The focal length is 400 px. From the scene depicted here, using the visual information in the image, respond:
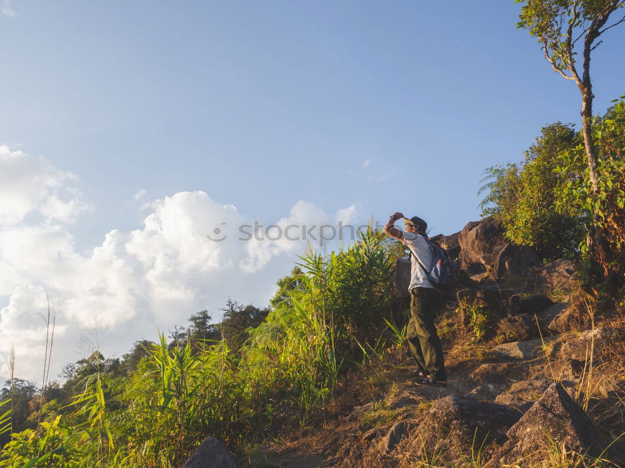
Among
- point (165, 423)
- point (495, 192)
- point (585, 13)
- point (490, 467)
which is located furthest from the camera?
point (495, 192)

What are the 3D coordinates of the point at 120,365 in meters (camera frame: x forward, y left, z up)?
(10.95, 5.30, -3.63)

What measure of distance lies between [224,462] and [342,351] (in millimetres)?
2974

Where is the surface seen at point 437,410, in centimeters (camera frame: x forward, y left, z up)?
(328, -103, -146)

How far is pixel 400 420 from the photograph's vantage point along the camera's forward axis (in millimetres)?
3889

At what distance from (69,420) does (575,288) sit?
6.65 metres

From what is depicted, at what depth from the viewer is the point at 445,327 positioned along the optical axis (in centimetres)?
679

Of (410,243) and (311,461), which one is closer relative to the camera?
(311,461)

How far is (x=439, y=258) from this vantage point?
17.4ft

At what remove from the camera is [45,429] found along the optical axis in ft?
13.3

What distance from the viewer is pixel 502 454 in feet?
8.96

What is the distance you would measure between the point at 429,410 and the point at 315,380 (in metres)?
2.06

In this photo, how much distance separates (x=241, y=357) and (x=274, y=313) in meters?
0.92

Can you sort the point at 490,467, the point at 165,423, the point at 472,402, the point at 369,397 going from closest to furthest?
the point at 490,467, the point at 472,402, the point at 165,423, the point at 369,397

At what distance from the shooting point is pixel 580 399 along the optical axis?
350 cm

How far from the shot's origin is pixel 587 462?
2379 millimetres

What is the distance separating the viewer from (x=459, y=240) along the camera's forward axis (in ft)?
45.0

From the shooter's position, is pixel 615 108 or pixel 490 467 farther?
pixel 615 108

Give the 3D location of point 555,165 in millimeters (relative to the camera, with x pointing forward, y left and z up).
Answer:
(11508, -7034, 2001)

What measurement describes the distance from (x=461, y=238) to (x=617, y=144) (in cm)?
841

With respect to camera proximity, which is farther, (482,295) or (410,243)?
(482,295)

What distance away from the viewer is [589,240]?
216 inches

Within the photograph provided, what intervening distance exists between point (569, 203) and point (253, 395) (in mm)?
5131
